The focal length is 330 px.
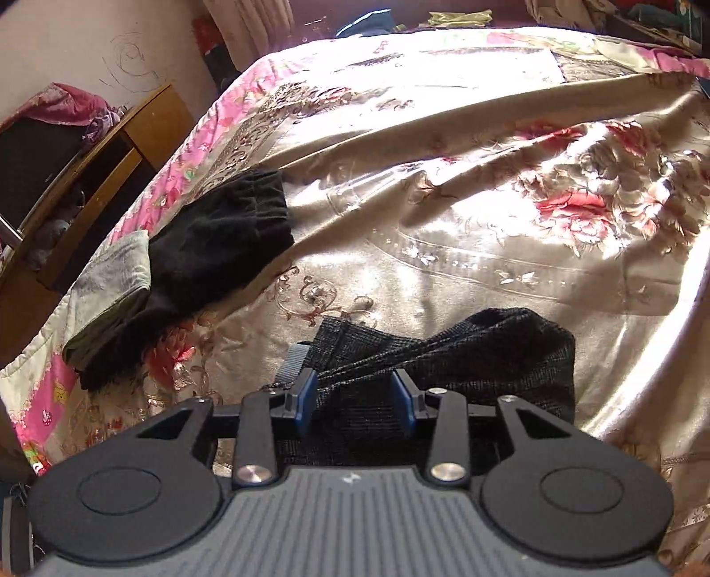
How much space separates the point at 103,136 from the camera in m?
0.918

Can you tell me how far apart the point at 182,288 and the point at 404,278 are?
0.258 m

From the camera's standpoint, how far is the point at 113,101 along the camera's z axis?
4.017ft

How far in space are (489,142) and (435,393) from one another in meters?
0.395

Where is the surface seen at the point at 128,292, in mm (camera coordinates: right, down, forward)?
(-297, -6, 374)

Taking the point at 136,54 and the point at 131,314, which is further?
the point at 136,54

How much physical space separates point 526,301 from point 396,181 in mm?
213

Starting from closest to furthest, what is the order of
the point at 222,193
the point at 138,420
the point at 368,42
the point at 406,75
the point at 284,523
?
the point at 284,523 < the point at 138,420 < the point at 222,193 < the point at 406,75 < the point at 368,42

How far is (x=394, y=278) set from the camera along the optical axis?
0.320m

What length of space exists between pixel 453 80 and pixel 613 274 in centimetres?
48.4

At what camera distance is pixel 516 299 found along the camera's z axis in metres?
0.257

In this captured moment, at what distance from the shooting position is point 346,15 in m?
1.364

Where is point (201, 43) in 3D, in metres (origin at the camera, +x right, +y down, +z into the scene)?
(-1.017, -1.740, 1.613)

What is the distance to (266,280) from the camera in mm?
365

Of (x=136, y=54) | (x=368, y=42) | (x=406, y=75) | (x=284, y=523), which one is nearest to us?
(x=284, y=523)

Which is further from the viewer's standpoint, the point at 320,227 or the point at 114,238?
the point at 114,238

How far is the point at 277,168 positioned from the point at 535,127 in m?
0.394

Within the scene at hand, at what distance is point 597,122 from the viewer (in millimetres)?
322

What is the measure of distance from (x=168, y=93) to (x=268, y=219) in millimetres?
1287

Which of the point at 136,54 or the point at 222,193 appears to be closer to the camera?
the point at 222,193

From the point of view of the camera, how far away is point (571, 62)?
1.481 feet

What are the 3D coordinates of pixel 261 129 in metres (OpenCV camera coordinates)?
(-0.187, -0.355, 0.625)

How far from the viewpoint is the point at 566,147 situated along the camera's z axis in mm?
322
